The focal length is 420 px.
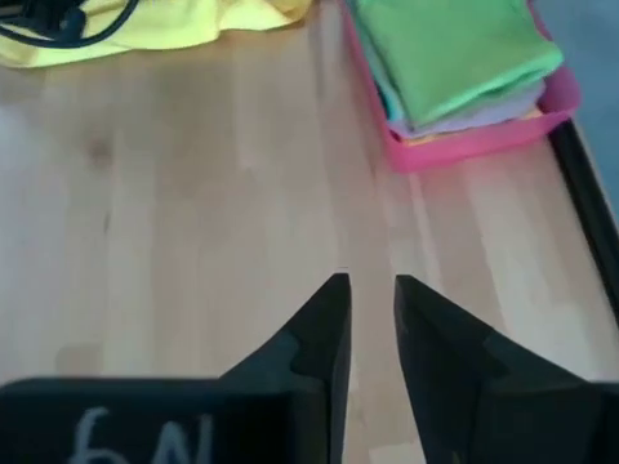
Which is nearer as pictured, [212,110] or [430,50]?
[430,50]

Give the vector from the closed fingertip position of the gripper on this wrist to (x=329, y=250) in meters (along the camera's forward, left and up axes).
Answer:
(0.304, -0.006, 0.000)

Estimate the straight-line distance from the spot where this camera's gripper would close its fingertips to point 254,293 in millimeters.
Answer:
306

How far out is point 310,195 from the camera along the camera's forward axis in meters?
0.435

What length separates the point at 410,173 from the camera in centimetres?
43.4

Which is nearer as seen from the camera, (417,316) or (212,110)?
(417,316)

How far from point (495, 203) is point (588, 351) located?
15.9 cm

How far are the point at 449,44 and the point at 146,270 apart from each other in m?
0.381

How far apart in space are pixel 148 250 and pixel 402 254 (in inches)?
10.07

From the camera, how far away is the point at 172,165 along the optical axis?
1.512ft

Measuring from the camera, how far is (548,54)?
377mm

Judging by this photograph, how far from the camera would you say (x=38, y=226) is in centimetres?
44.9

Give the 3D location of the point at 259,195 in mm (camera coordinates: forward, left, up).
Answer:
(440, 52, 39)

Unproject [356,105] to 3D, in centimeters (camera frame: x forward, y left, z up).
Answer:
(46.9, -5.4, 14.4)

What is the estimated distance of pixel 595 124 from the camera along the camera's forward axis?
4.210ft

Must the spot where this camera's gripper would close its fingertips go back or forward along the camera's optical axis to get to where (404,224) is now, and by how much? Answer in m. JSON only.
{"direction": "forward", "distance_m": 0.307}

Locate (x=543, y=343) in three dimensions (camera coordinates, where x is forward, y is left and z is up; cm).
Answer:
(36.6, -21.1, -10.1)

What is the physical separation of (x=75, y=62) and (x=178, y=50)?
0.130m

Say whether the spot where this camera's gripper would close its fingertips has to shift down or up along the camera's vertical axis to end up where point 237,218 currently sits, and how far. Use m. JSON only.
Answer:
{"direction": "up", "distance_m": 0.032}

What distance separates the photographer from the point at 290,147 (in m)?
0.457

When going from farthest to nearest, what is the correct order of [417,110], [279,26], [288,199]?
[279,26], [288,199], [417,110]

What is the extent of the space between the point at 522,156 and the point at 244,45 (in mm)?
350

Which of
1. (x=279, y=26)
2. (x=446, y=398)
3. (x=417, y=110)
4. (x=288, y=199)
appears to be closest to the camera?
(x=446, y=398)

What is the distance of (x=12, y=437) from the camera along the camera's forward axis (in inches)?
1.37

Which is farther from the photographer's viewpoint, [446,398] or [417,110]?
[417,110]

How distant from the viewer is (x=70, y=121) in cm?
49.3

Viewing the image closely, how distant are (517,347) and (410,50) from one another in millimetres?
409
